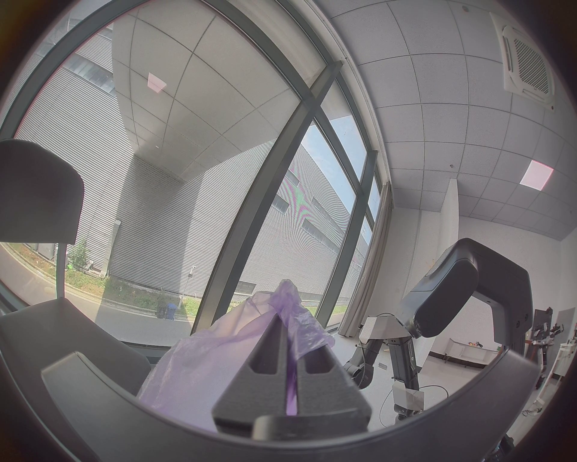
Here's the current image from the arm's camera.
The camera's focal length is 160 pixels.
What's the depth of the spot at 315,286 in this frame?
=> around 1632 millimetres
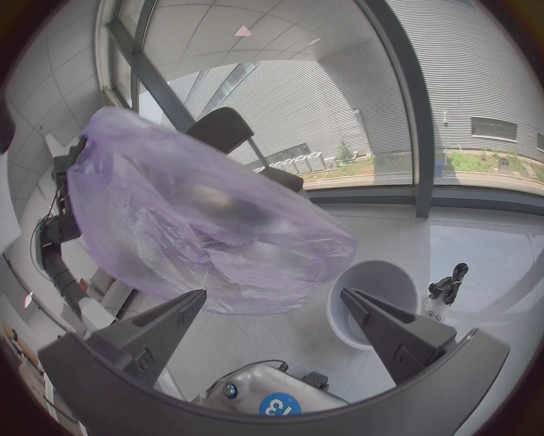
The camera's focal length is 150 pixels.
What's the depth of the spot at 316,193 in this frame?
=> around 982 millimetres
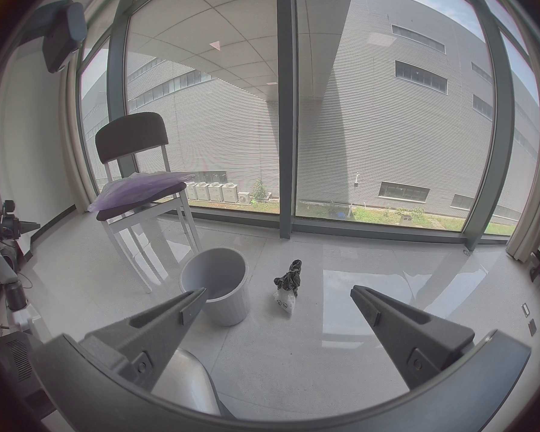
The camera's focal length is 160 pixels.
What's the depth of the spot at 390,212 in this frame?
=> around 838 millimetres
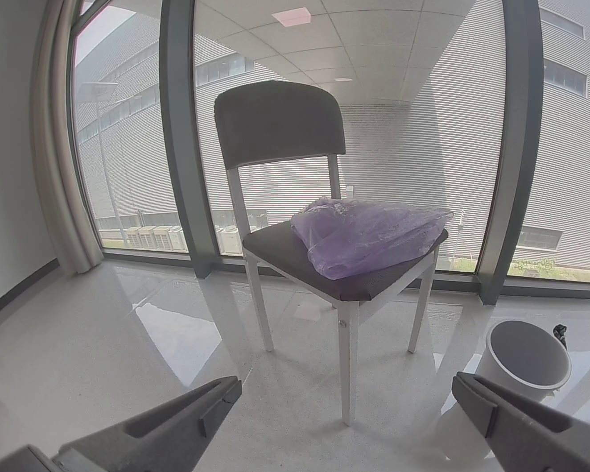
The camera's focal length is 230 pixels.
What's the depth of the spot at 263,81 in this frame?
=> around 518 millimetres
